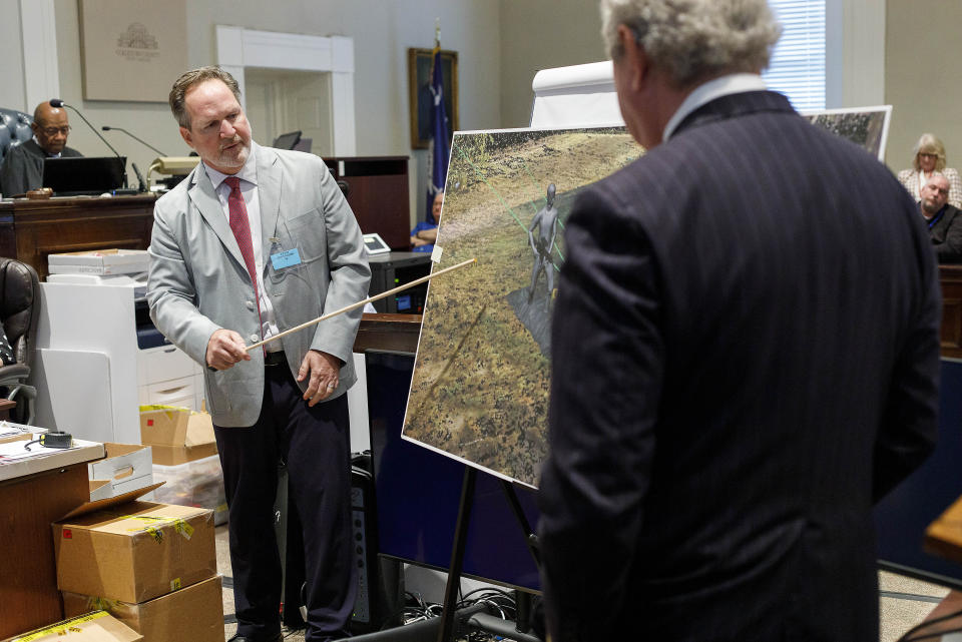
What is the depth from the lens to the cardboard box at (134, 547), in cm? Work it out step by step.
Edge pixels: (56, 560), (215, 546)
Physical size across the line of sight ≈ 38.3 cm
Apparent size = √((215 − 56)² + (560 − 546)²) = 160 px
Focal length ≈ 980 px
Depth = focal length × physical size ÷ apparent size = 980 × 38.3 ÷ 160 = 234.6 cm
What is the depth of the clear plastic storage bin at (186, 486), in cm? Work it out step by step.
Edge pixels: (145, 497), (225, 497)
Physical size across the line of sight ≈ 30.5 cm
Apparent size = 225 − 145 = 80 px
Depth = focal length × physical size ÷ apparent size = 980 × 30.5 ÷ 80 = 373.6 cm
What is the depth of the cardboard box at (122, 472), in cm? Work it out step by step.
Edge pixels: (88, 472), (152, 472)
Physical size across the line of sight ≈ 22.0 cm
Apparent size = 152 − 88 = 64 px
Depth = focal length × physical size ÷ apparent size = 980 × 22.0 ÷ 64 = 336.9 cm
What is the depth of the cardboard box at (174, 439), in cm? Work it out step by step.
Edge pixels: (140, 435), (214, 435)
Physical size across the line of sight ≈ 29.4 cm
Apparent size = 214 − 140 = 74 px
Depth = focal length × physical size ÷ apparent size = 980 × 29.4 ÷ 74 = 389.4 cm
